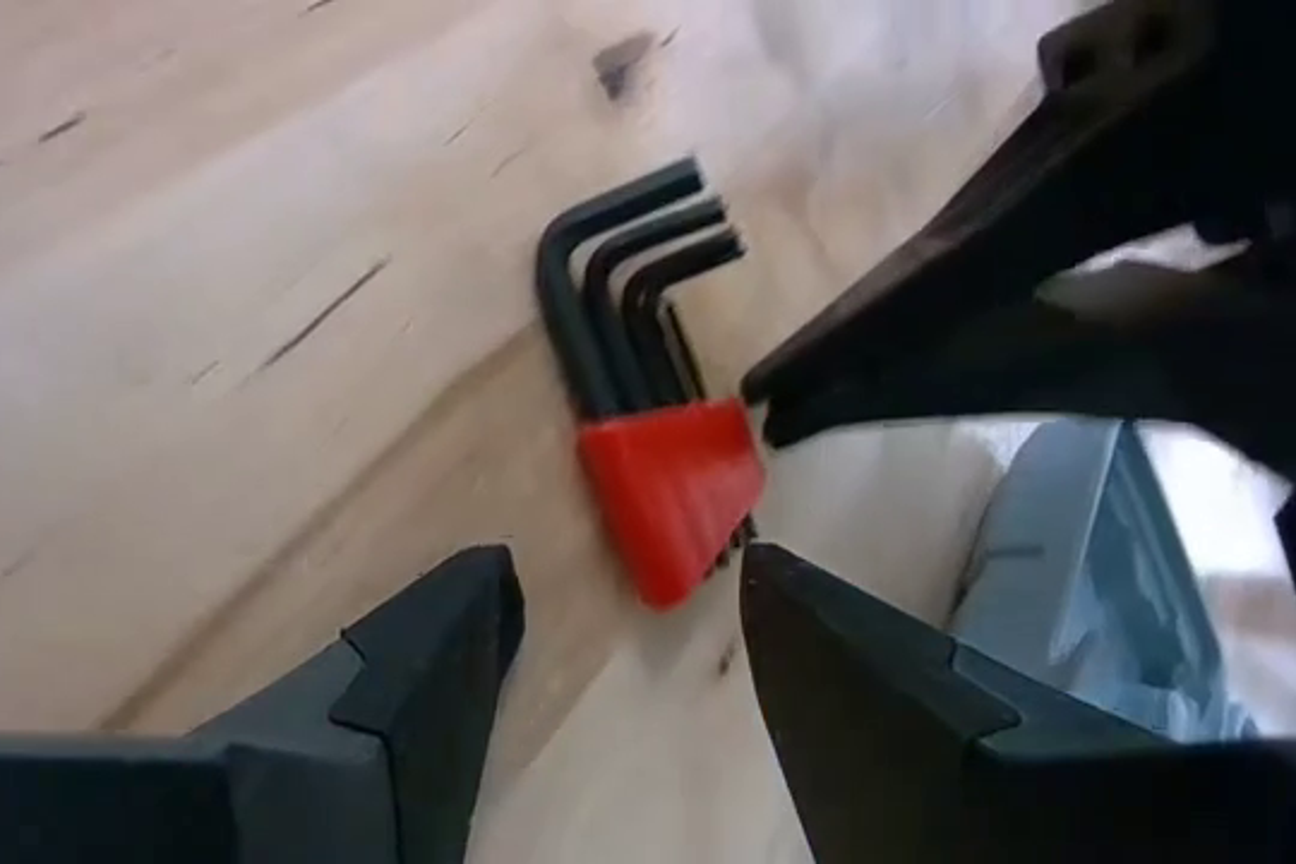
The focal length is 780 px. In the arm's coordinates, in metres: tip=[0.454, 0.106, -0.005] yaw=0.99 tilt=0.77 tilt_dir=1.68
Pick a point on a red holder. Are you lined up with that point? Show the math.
Red holder: pixel (670, 490)
Going straight down, the gripper lands at: (578, 571)
Offset right in the image ≈ 0.013 m
Offset up in the image ≈ 0.012 m
Image right, in the arm's axes = (cos(yaw), sin(yaw)) = (cos(0.99), sin(0.99)) = (0.549, 0.836)
Image up, in the arm's axes = (-sin(yaw), cos(yaw)) = (-0.836, 0.549)
Move = offset right · image right + offset up · image up = 0.013 · (0.549, 0.836) + 0.012 · (-0.836, 0.549) = (-0.003, 0.017) m
Target = tip + move = (0.454, 0.106) + (-0.003, 0.017) = (0.451, 0.123) m
Distance to move = √((-0.003)² + 0.017²) = 0.017 m
Lined up (within 0.02 m)? 0.017 < 0.02, so yes
